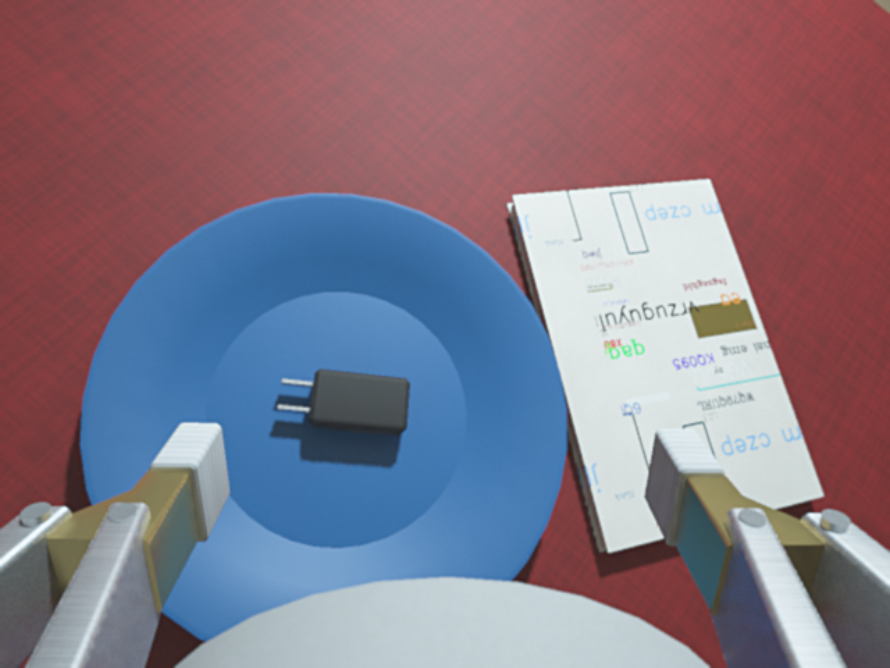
Input: How far ahead of the fingertips, along the gripper's axis, is the book? Use a full sentence.
Output: Moving straight along its axis, the tool tip reaches the level of the book after 20.4 cm.
Input: Tell me how the hand must move, in its own frame, to be at the plate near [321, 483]. Use a full sentence.
Output: For the tool tip to get to the plate, move it 5.6 cm left, 9.9 cm down and 12.9 cm forward.
Input: Do we move right or left to line up with the charger? Use a full sentence.
Output: For alignment with the charger, the direction of travel is left.
Input: By how much should the gripper move forward to bring its tips level with the charger? Use a full sentence.
Output: In the pointing direction, the distance still to close between the jaws and the charger is 14.3 cm.
Input: Fingertips: closer than 30 cm to point [534, 327]?
Output: yes
Input: The book, left or right of the fingertips, and how much? Use a full sentence.
Output: Lining my fingers up with the book takes a sideways move of 12.4 cm right.
Input: How far is it from the fingertips to point [694, 301]? Tell me briefly.
Output: The distance separating point [694, 301] from the fingertips is 27.8 cm.
